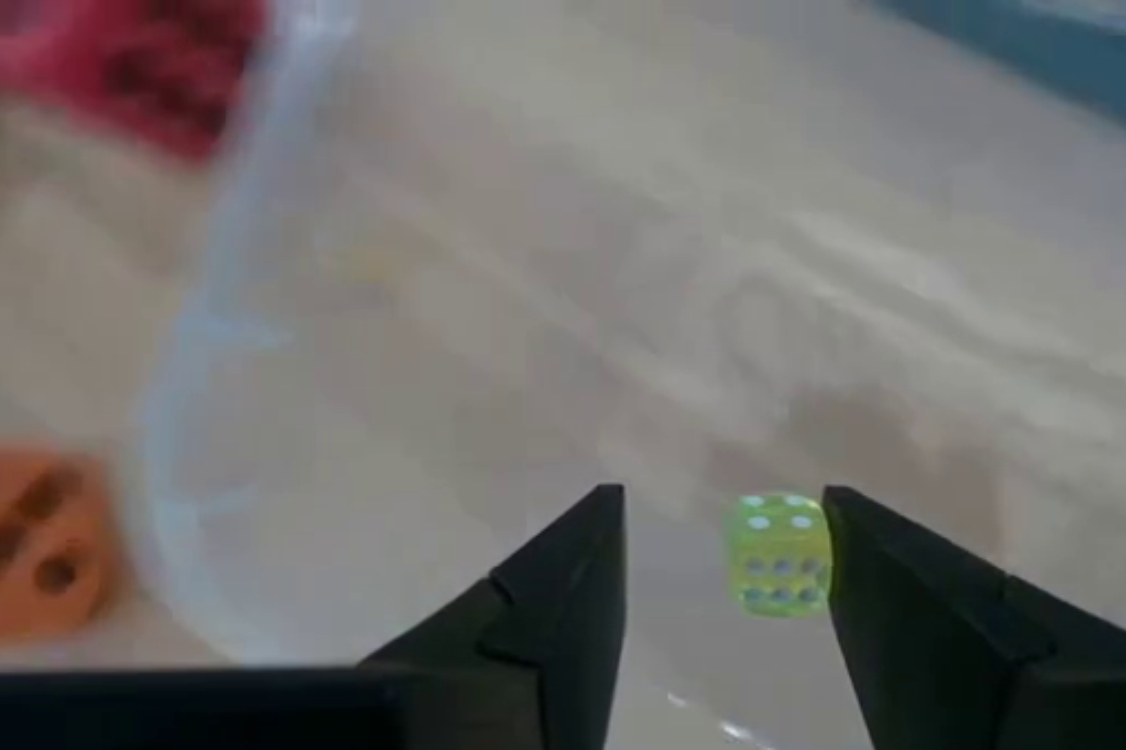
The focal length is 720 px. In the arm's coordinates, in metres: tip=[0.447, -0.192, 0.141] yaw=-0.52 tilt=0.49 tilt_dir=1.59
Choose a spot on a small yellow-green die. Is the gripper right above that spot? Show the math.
Small yellow-green die: pixel (777, 551)
Where the gripper would land: (734, 516)
Error right in the image: about 0.006 m
Error up in the image: about -0.005 m
Image right, in the arm's axes = (cos(yaw), sin(yaw)) = (cos(-0.52), sin(-0.52)) = (0.868, -0.497)
Image up, in the arm's axes = (-sin(yaw), cos(yaw)) = (0.497, 0.868)
Move = error right * image right + error up * image up = 0.006 * (0.868, -0.497) + (-0.005) * (0.497, 0.868) = (0.003, -0.007) m
Target = tip + move = (0.447, -0.192) + (0.003, -0.007) = (0.450, -0.199) m
Distance to move = sqrt(0.003^2 + (-0.007)^2) = 0.008 m
Lined up (within 0.02 m)? 0.008 < 0.02, so yes
